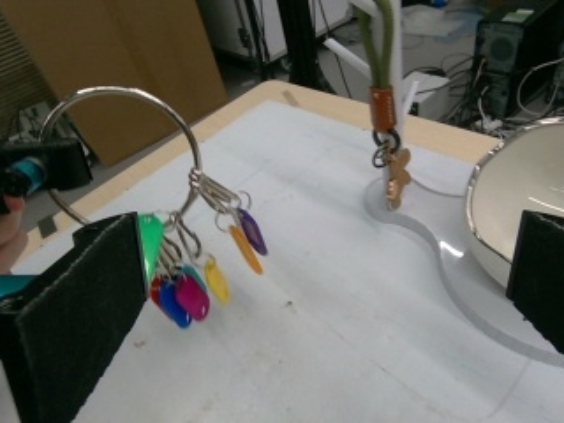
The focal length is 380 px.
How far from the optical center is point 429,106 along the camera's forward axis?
1.468 meters

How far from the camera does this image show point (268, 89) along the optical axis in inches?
27.05

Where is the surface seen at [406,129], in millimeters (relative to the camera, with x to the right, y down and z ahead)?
(163, -108, 502)

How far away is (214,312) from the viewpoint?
0.343 m

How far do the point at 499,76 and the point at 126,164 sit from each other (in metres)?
1.632

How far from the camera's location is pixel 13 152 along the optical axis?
0.207 m

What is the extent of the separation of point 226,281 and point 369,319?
138mm

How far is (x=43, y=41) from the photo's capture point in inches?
57.71

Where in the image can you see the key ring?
(124,145)

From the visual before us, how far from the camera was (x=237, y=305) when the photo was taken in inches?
13.55

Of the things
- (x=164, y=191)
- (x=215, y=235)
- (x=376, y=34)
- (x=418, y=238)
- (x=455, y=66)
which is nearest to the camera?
(x=376, y=34)

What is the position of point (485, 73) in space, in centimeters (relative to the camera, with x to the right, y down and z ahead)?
(76.9, -52.3, 143.0)

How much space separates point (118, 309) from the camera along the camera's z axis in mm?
80

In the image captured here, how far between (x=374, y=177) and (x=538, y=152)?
0.560ft

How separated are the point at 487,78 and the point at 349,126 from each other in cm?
121.6

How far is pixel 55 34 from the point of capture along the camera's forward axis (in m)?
1.481

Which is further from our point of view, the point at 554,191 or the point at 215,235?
the point at 215,235

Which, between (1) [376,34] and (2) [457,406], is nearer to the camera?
(2) [457,406]
